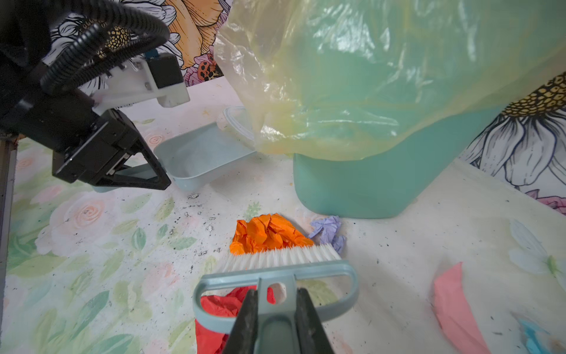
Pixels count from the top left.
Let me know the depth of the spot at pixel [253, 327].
6 cm
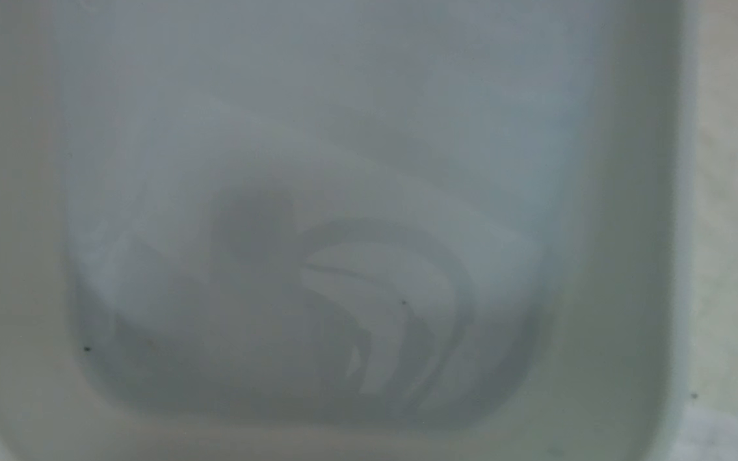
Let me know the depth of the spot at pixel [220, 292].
9 cm
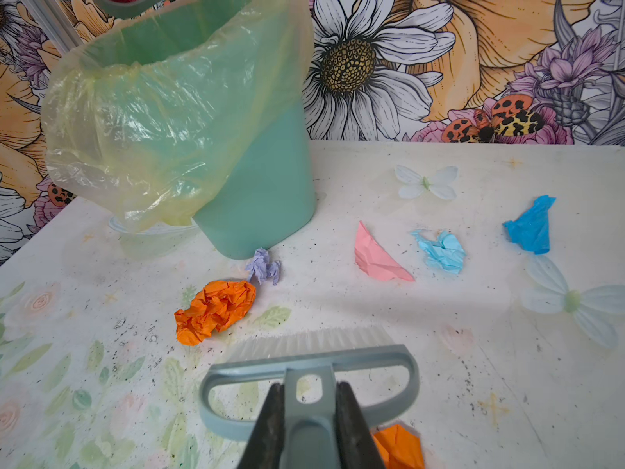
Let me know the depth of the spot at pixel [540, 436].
23 cm
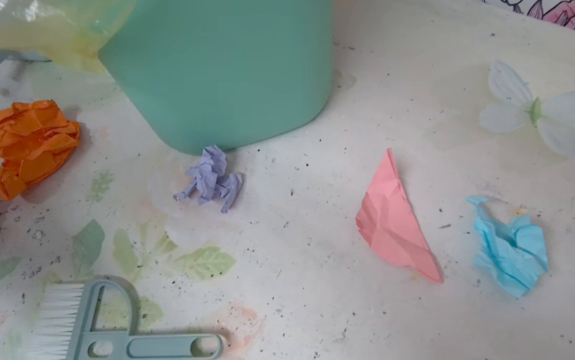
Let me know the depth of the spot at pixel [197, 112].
31 cm
